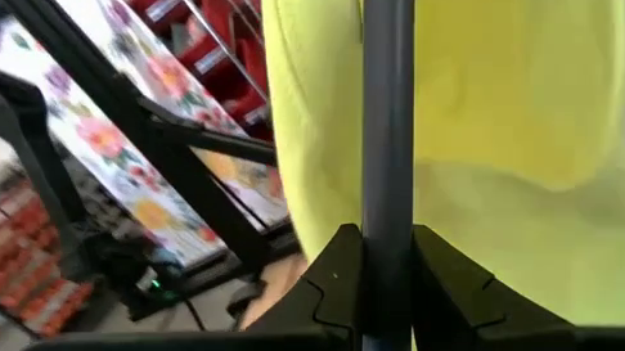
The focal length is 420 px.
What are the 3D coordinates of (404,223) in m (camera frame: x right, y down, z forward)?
(0.019, 0.010, 0.086)

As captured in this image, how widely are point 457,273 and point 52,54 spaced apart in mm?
509

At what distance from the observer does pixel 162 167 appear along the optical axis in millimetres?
510

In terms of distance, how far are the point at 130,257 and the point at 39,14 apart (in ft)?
1.23

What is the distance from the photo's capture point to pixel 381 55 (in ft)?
0.27

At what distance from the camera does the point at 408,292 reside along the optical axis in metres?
0.09

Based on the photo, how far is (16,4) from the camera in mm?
435

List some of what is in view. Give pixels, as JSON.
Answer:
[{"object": "hanger", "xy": [386, 161]}]

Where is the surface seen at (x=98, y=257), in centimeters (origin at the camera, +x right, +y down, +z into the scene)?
(-32.1, 12.4, 65.1)

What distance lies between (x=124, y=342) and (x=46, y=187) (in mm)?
678

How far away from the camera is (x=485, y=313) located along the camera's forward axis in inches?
2.42

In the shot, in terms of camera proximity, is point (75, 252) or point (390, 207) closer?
point (390, 207)

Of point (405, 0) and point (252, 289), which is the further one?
point (252, 289)

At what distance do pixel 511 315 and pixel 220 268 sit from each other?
1.929 ft

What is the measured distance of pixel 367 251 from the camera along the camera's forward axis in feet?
0.29

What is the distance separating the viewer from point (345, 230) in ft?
0.32

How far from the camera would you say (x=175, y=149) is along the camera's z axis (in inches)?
20.13

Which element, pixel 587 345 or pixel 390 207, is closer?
pixel 587 345
